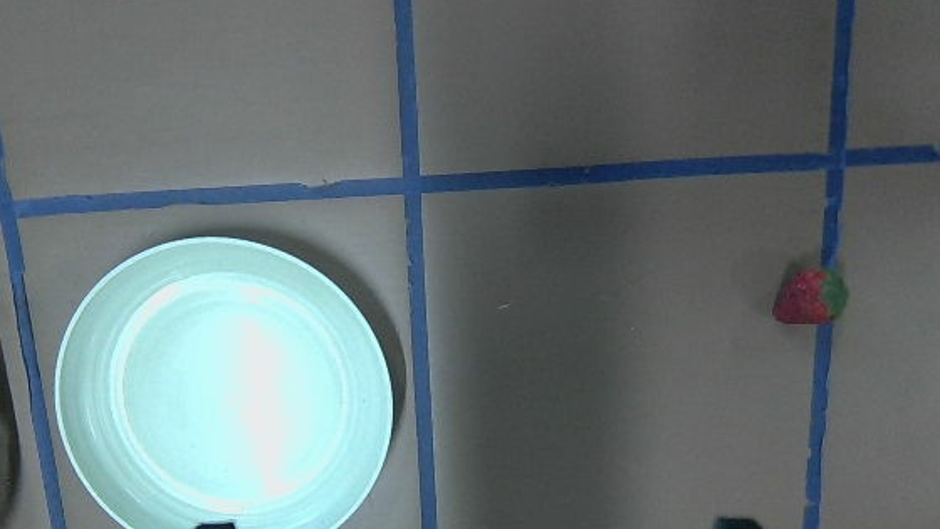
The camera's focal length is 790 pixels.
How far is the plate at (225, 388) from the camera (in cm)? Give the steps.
True size ~ 19.7 cm
Edge pixels: (57, 376), (392, 420)
Size in pixels = sqrt((392 - 57)**2 + (420 - 376)**2) = 338 px
Distance = focal length * true size / size in pixels = 790 * 19.7 / 338 = 46.0 cm
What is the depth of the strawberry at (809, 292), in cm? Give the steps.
True size ~ 3.0 cm
Edge pixels: (809, 269), (809, 323)
Size in pixels = 323 - 269 = 54 px
Distance = focal length * true size / size in pixels = 790 * 3.0 / 54 = 43.9 cm
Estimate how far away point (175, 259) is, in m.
0.444
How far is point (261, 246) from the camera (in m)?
0.433
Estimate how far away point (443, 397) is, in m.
0.475
